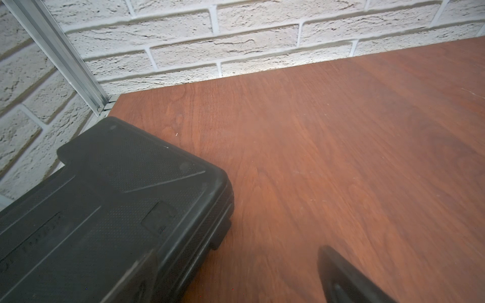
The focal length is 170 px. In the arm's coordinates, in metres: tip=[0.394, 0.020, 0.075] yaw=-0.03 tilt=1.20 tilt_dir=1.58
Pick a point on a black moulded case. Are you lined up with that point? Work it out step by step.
Black moulded case: at (105, 210)
Going straight down, the gripper lands at: (246, 275)
Gap right in the picture ≈ -0.106 m
Gap up in the picture ≈ 0.034 m
Picture right, in the arm's axes = (cos(yaw), sin(yaw)) = (cos(-0.03), sin(-0.03)) = (1.000, -0.030)
Picture up, in the arm's axes = (-sin(yaw), cos(yaw)) = (0.030, 1.000)
Move = gap right * picture right + gap up * picture up = -0.106 * (1.000, -0.030) + 0.034 * (0.030, 1.000) = (-0.105, 0.037) m
Target = tip + move = (0.394, 0.020) + (-0.105, 0.037) = (0.289, 0.057) m
Length of the move = sqrt((-0.105)^2 + 0.037^2) = 0.111 m
Lined up (within 0.02 m)? 0.111 >= 0.02, so no
